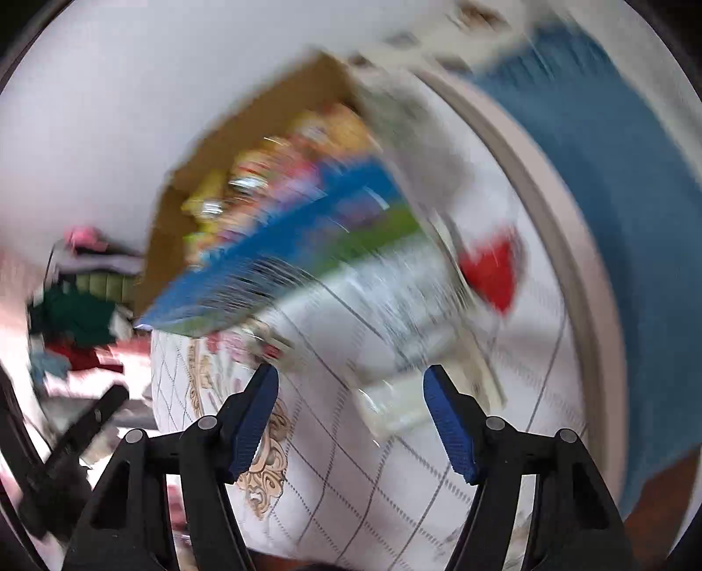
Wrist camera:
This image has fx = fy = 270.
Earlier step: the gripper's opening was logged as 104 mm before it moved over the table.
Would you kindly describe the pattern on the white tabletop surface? The white surface has a diamond pattern of crossing dark lines, with ornate golden-brown scrollwork in places.
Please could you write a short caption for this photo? A gripper reaches over a patterned white table holding an open box of colourful packaged items.
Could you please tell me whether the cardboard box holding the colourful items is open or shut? Open at the top
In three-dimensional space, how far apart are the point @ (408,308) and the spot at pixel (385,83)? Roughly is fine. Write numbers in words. thirty-six centimetres
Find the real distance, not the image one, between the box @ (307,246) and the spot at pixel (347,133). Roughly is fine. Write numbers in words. sixteen centimetres
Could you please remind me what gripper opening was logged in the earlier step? The gripper's opening was logged as 104 mm.
